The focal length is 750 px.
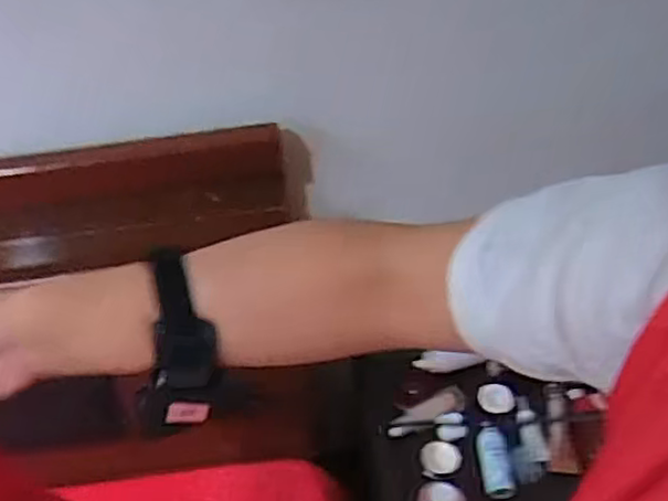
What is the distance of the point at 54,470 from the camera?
38.55 inches

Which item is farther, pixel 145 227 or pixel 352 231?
pixel 145 227

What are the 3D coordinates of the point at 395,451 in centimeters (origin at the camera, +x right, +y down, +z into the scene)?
(9.1, 29.7, 111.0)

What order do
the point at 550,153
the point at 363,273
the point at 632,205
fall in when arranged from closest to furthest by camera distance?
the point at 632,205 → the point at 363,273 → the point at 550,153

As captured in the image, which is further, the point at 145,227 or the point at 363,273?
the point at 145,227

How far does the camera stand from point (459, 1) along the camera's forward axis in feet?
2.212

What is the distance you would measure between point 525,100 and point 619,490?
1.851 ft

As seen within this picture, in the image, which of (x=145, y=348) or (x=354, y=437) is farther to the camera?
(x=354, y=437)

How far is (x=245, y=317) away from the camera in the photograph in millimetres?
430

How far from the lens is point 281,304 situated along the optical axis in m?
0.429

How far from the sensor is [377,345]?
45.3 centimetres

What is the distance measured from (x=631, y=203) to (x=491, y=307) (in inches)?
2.95

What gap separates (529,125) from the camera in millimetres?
833

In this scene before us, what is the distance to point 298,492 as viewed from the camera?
3.462 ft

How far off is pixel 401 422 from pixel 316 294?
0.741m

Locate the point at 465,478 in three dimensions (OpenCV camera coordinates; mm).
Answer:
(185, 321, 1066)

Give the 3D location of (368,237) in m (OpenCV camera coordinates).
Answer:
(0.020, -0.007, 0.440)

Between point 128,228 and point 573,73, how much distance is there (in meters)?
0.551

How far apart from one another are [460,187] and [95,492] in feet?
2.039

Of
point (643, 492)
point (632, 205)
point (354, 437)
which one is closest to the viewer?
point (643, 492)

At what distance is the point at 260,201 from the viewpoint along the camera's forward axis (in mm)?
957

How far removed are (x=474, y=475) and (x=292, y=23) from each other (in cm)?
69.3

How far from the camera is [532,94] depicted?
31.54 inches
